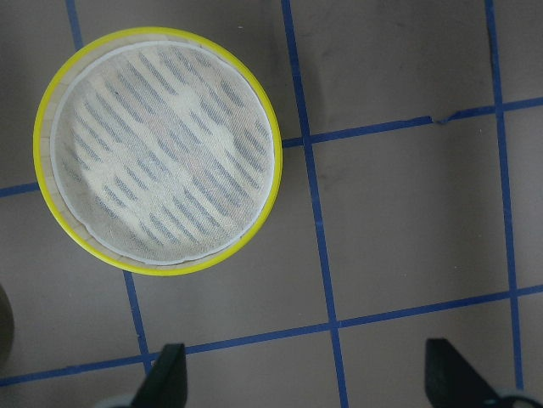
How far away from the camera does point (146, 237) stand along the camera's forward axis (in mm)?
404

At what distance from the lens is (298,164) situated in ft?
1.562

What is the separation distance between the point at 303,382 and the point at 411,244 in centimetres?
22.8

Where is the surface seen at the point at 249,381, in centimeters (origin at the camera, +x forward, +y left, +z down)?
(51.3, 3.2, 23.0)

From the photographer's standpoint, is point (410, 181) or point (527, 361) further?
point (527, 361)

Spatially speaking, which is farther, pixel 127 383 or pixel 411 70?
pixel 127 383

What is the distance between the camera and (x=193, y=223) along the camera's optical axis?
0.410 metres

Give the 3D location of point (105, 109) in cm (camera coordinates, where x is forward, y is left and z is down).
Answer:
(38.8, 16.5, -9.3)

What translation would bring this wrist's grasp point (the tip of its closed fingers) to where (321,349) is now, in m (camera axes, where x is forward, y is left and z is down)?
(0.350, -0.050, 0.131)

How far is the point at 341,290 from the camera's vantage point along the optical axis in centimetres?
50.0

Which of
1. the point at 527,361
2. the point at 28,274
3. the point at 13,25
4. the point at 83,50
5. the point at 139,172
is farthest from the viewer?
the point at 527,361

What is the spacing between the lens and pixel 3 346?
1.628 ft

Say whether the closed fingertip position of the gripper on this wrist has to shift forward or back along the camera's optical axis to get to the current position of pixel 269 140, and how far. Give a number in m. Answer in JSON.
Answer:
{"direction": "forward", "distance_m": 0.219}

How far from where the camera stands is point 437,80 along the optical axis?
1.533 ft

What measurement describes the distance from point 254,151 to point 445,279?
0.302 m

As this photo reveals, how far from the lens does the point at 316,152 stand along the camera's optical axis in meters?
0.475

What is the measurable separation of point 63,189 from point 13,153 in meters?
0.135

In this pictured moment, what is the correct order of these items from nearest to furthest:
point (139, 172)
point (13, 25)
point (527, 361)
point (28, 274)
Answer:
1. point (139, 172)
2. point (13, 25)
3. point (28, 274)
4. point (527, 361)

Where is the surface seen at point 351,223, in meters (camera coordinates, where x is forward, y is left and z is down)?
(0.489, -0.097, 0.025)

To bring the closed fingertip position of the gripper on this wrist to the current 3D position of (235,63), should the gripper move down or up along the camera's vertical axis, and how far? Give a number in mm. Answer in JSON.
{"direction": "up", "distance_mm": 181}

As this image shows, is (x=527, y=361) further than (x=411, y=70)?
Yes

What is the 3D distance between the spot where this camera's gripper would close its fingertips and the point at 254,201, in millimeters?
241

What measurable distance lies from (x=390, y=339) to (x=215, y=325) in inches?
8.91

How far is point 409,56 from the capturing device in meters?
0.463

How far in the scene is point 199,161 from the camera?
393 millimetres

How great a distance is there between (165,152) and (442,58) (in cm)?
33.7

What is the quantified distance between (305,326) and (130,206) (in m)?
0.262
